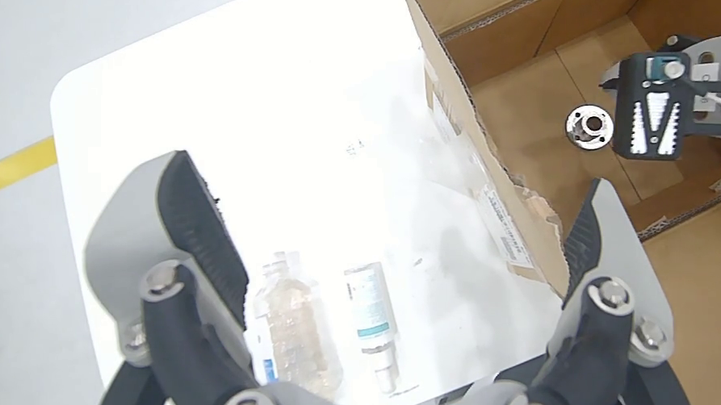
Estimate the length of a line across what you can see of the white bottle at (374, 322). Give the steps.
True size ≈ 14.5 cm
Endpoints: (362, 265), (390, 394)
Apparent size = sqrt((390 - 362)^2 + (394 - 265)^2) = 132 px
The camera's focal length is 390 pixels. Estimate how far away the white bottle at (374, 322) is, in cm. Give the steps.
Depth = focal length * true size / apparent size = 390 * 14.5 / 132 = 42.8 cm
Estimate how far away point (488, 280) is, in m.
0.46
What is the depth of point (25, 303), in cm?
112.4
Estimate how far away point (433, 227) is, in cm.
48.1
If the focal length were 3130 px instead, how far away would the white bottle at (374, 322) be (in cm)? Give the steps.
Depth = focal length * true size / apparent size = 3130 * 14.5 / 132 = 343.8 cm
